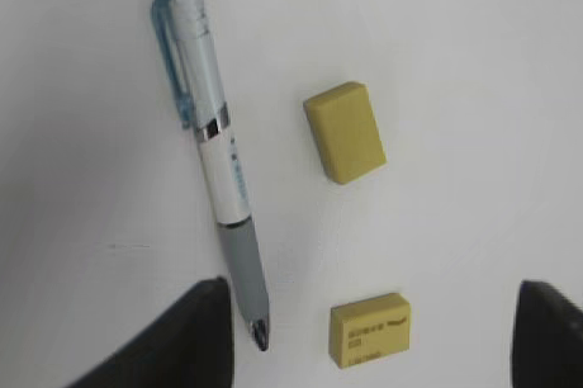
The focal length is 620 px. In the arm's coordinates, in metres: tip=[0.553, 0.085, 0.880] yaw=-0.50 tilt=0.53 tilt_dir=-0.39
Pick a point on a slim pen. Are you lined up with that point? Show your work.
Slim pen: pixel (213, 156)
Where the gripper would land: (210, 172)
Offset right in the image ≈ 0.002 m
Offset up in the image ≈ 0.005 m
Image right, in the arm's axes = (cos(yaw), sin(yaw)) = (cos(-0.50), sin(-0.50)) = (0.878, -0.479)
Image up, in the arm's axes = (-sin(yaw), cos(yaw)) = (0.479, 0.878)
Move = offset right * image right + offset up * image up = 0.002 * (0.878, -0.479) + 0.005 * (0.479, 0.878) = (0.004, 0.003) m
Target = tip + move = (0.553, 0.085) + (0.004, 0.003) = (0.557, 0.088) m
Length of the move = sqrt(0.004^2 + 0.003^2) = 0.005 m
Lined up (within 0.02 m)? 0.005 < 0.02, so yes
